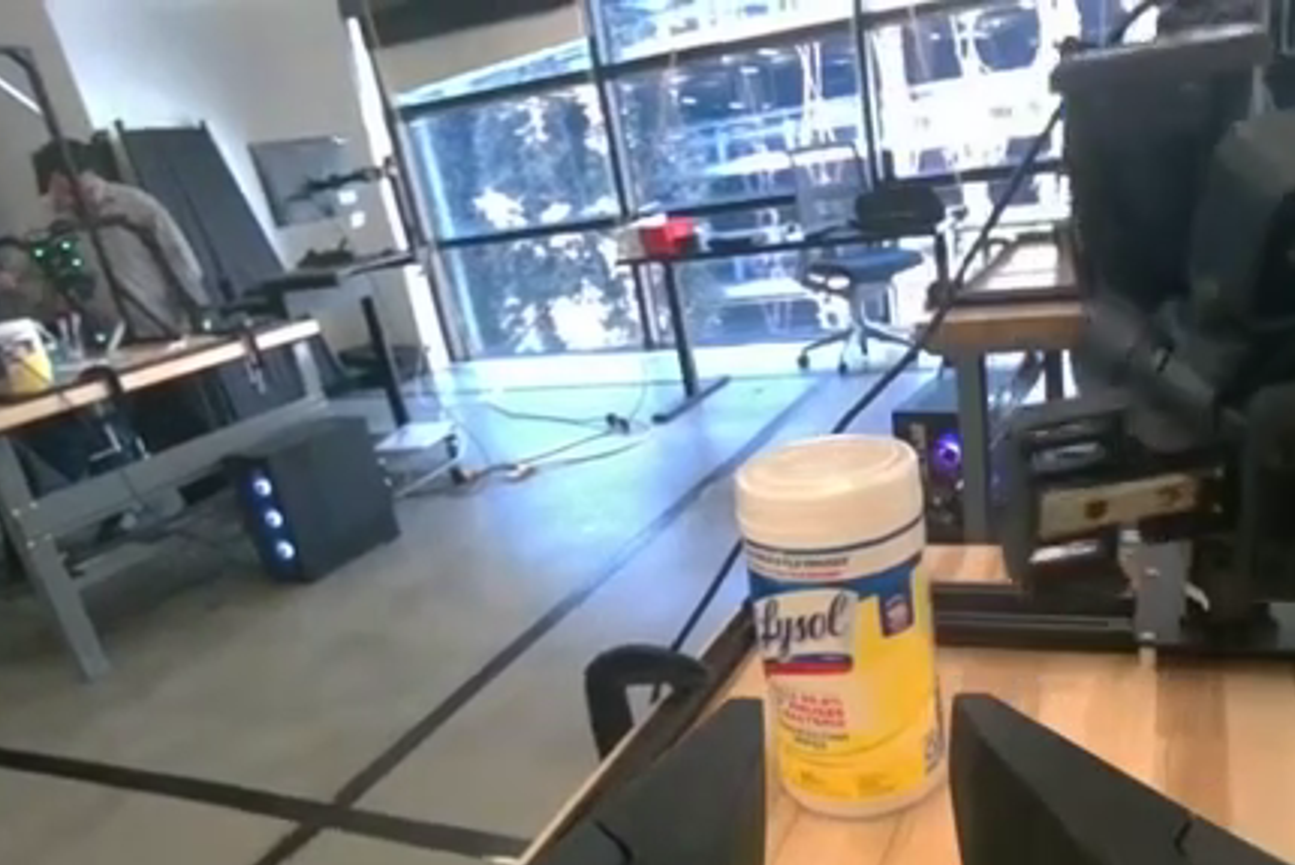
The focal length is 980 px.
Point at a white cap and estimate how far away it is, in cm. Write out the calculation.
Pixel: (826, 492)
Endpoints: (740, 501), (919, 481)
Apparent size = √((919 - 740)² + (501 - 481)²) = 180 px
Real size ≈ 9.9 cm
Depth = focal length · real size / apparent size = 980 · 9.9 / 180 = 53.9 cm
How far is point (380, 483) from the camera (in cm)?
379.1
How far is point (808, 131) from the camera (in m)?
4.761
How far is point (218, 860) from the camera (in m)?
2.080
